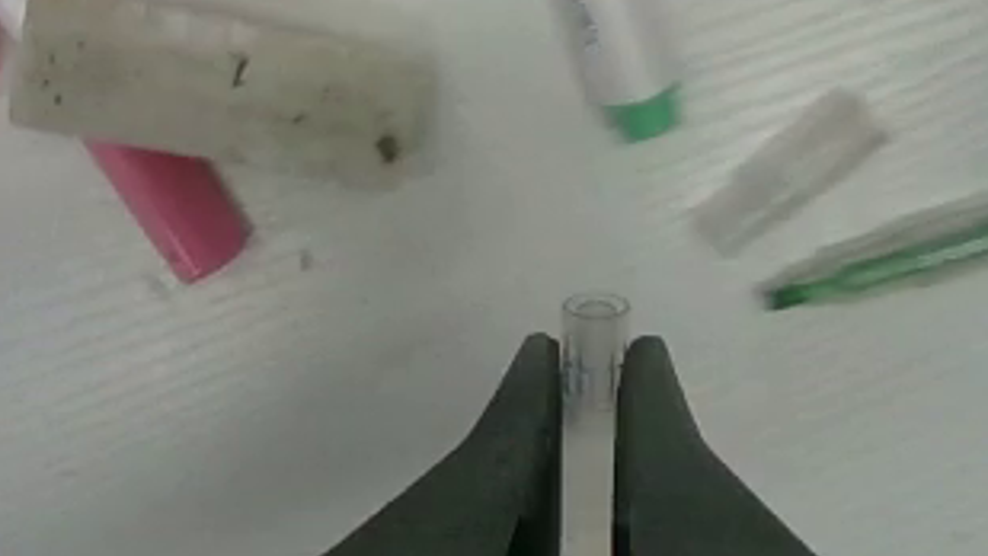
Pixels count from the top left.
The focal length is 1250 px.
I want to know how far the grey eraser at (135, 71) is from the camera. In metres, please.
0.170m
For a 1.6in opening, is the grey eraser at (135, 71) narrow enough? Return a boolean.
true
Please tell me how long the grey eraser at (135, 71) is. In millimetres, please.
55mm
